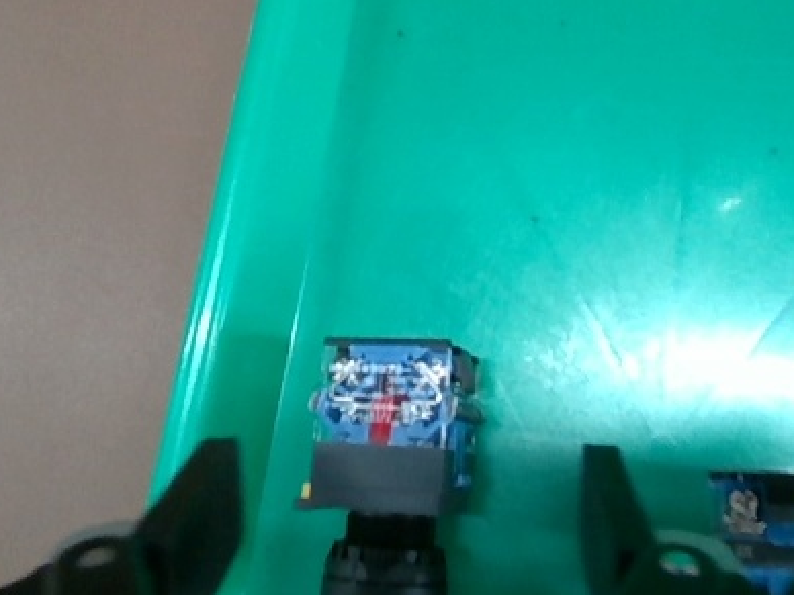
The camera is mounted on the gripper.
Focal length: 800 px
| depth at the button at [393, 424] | 0.185 metres. |
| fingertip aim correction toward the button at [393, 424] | Left: 0.006 metres and up: 0.003 metres. |
